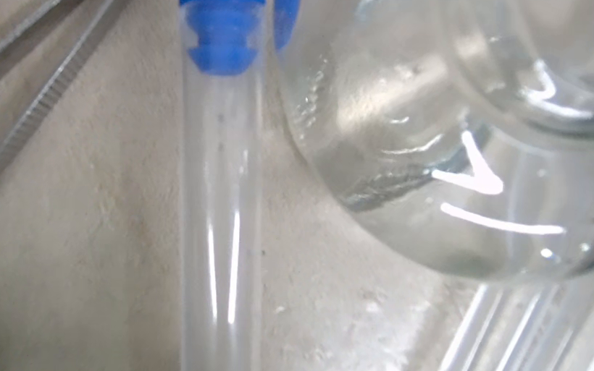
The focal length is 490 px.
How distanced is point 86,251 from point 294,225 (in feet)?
0.165

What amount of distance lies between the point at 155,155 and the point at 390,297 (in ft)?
0.219

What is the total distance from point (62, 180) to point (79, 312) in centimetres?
2.9

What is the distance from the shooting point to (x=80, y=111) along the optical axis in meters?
0.109

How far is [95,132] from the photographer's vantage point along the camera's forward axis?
11.0 cm

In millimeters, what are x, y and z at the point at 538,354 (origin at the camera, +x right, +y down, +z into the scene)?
(60, 40, 135)

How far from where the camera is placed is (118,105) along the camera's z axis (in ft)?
0.365

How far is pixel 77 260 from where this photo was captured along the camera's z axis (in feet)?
0.355

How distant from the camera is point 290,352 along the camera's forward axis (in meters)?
0.120

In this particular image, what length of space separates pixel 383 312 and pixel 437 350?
0.054 feet

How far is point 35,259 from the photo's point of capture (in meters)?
0.106

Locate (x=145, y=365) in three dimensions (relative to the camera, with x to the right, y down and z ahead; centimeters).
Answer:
(-3.7, 4.0, 11.1)

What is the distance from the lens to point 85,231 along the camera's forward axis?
4.28 inches

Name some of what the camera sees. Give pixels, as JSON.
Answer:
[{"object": "small glass flask", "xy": [494, 71]}, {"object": "clear blue-capped test tube", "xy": [222, 219]}]

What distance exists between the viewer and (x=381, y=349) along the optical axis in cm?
12.5
